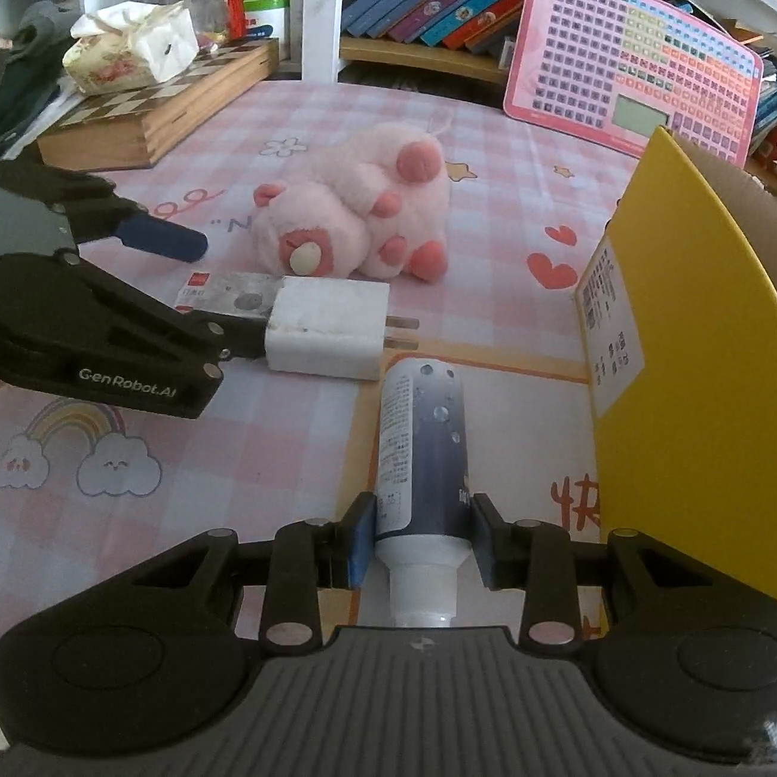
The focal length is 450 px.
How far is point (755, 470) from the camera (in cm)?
9.2
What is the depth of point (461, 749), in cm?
3.6
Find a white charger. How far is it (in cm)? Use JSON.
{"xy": [326, 324], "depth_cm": 18.3}
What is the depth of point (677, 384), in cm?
13.9
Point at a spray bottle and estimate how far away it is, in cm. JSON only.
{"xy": [422, 546], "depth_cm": 12.4}
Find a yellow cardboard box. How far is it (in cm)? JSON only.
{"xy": [734, 327], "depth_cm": 11.0}
